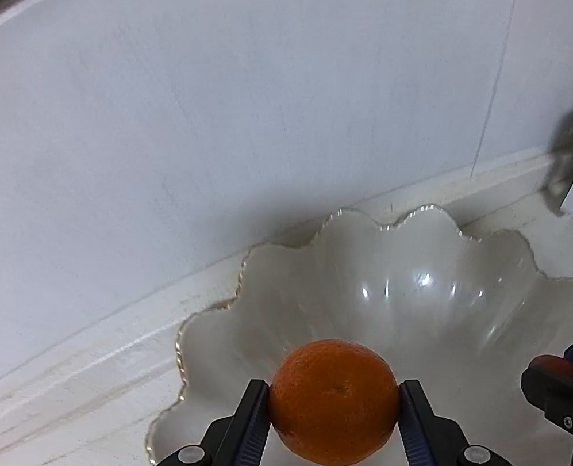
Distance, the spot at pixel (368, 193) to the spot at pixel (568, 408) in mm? 193
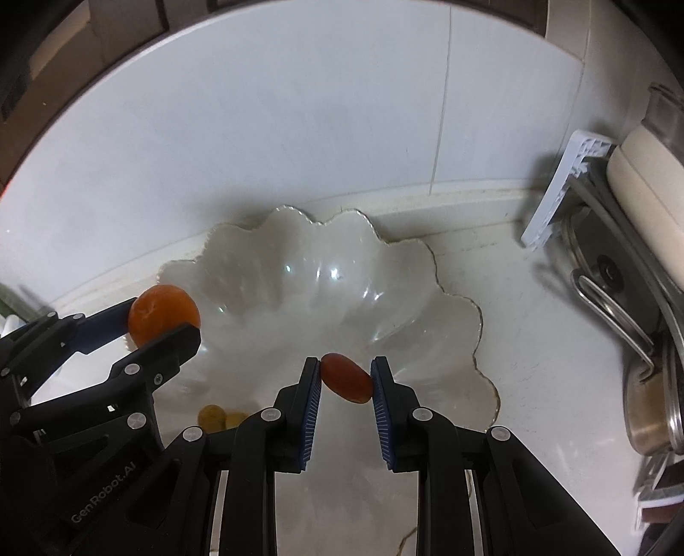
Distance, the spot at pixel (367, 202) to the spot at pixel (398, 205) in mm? 32
